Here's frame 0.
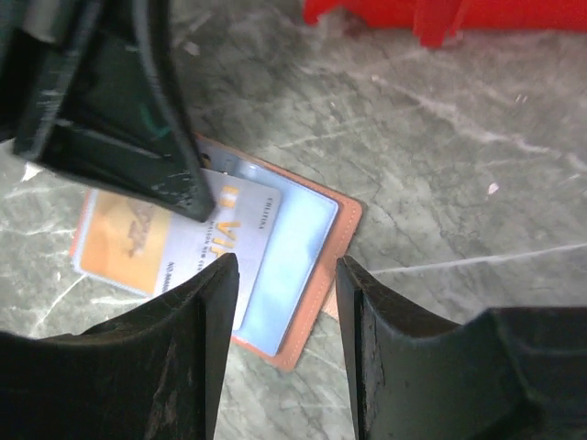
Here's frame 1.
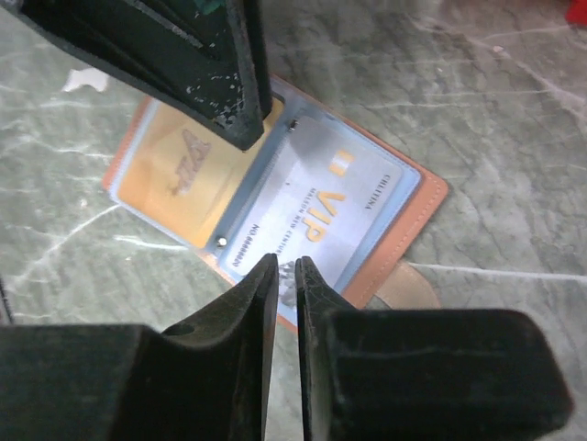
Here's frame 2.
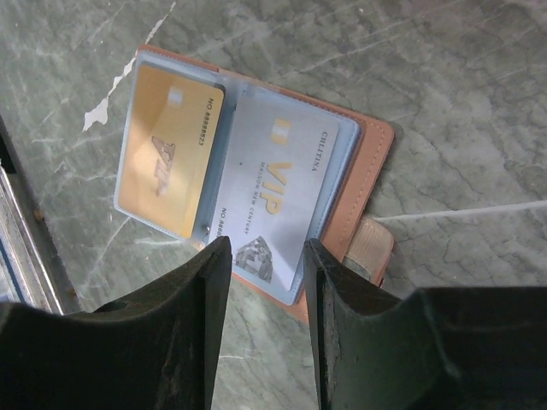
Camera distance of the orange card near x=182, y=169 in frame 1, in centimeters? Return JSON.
{"value_cm": 18.1}
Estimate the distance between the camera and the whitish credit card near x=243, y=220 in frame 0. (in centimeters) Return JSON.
{"value_cm": 19.3}
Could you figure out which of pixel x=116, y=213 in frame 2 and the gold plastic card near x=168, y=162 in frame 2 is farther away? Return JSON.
{"value": "pixel x=116, y=213 in frame 2"}
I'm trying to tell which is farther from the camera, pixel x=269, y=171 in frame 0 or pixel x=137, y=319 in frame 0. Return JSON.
{"value": "pixel x=269, y=171 in frame 0"}
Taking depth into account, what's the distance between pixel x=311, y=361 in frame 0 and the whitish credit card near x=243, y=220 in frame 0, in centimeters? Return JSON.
{"value_cm": 8.9}
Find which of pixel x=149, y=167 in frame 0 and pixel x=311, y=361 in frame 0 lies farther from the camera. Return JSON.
{"value": "pixel x=311, y=361 in frame 0"}
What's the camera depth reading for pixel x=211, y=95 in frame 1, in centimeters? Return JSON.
{"value_cm": 12.8}
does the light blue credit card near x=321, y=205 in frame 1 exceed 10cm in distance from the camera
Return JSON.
{"value": true}
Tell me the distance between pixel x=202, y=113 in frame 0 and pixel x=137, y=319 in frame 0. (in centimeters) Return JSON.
{"value_cm": 15.0}
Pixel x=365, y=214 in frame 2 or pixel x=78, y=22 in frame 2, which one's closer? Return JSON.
{"value": "pixel x=365, y=214 in frame 2"}
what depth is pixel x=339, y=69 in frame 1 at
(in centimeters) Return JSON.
{"value_cm": 17.5}
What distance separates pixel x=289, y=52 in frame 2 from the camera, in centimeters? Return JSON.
{"value_cm": 16.1}
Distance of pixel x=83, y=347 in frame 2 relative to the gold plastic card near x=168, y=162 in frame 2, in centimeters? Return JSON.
{"value_cm": 15.3}
